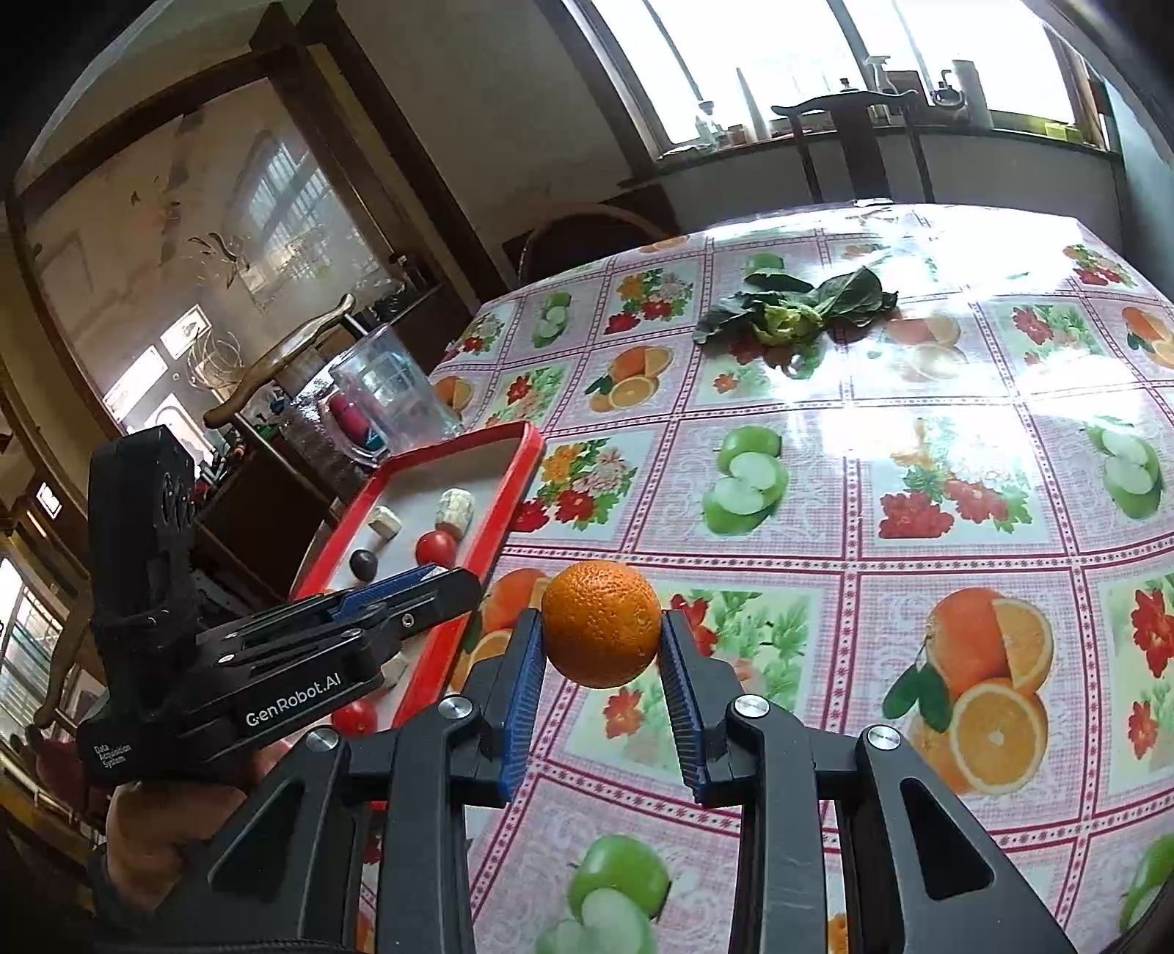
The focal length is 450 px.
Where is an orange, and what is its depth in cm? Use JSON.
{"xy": [602, 622], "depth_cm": 10.9}
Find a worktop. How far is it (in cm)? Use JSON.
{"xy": [918, 470], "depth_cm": 20.0}
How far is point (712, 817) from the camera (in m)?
0.14
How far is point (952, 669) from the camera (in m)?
0.13
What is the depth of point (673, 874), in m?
0.13
